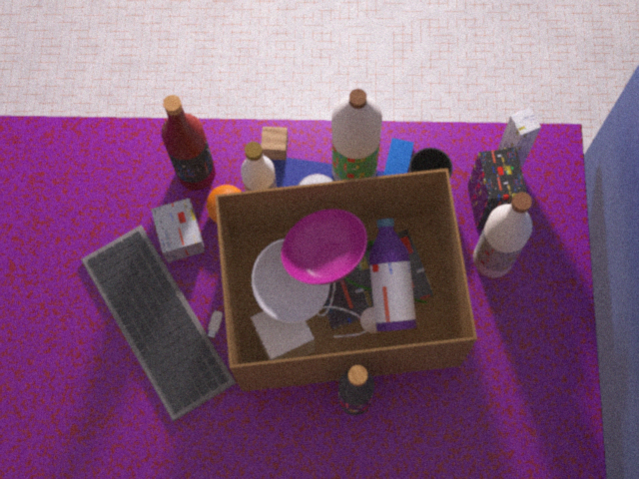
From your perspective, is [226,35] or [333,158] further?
[226,35]

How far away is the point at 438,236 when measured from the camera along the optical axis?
71.77 inches

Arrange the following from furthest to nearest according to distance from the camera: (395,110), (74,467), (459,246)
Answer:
(395,110) → (74,467) → (459,246)

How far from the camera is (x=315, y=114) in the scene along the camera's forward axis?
8.804ft

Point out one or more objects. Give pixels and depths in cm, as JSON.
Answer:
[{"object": "cube", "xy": [275, 143], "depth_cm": 186.4}, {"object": "keyboard", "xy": [158, 323], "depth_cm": 178.8}]

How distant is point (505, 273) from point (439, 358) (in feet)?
0.810

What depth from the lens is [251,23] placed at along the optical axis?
2.779 metres

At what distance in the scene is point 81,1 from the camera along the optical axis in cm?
281.1

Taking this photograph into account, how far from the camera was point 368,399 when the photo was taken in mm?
1628

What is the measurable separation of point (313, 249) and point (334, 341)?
19.9 cm

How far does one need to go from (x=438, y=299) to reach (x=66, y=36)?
4.995 ft

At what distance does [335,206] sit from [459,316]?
29.8cm

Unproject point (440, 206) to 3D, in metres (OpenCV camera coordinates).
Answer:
(0.220, -0.061, 1.756)

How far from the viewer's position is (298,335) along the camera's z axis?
5.535 feet

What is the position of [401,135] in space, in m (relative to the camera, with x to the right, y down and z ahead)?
(0.163, -0.207, 1.918)

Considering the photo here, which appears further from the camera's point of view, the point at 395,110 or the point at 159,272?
the point at 395,110

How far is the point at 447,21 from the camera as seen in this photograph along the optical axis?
2772 millimetres

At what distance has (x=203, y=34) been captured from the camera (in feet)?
9.088
